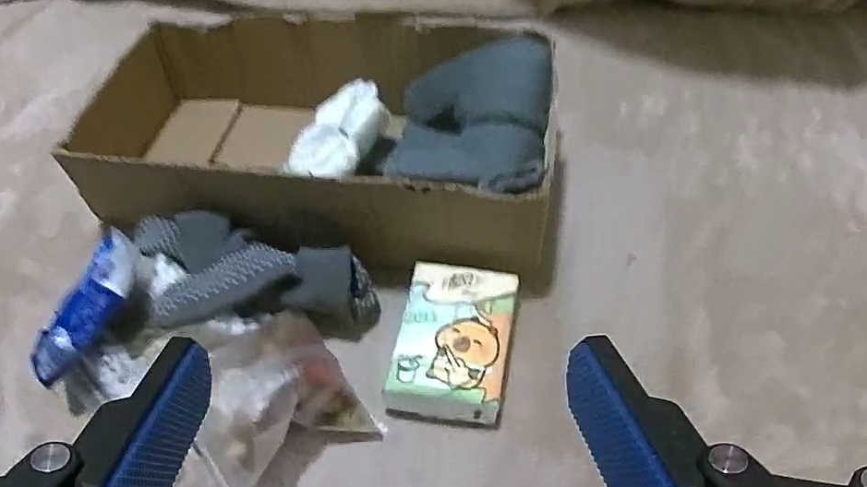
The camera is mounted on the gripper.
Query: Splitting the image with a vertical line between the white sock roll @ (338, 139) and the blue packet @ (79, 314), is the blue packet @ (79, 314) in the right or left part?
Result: Left
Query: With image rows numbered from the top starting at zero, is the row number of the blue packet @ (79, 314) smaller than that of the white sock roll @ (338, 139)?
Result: No
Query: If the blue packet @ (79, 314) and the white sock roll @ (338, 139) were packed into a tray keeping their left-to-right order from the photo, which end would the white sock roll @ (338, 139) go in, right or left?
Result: Right
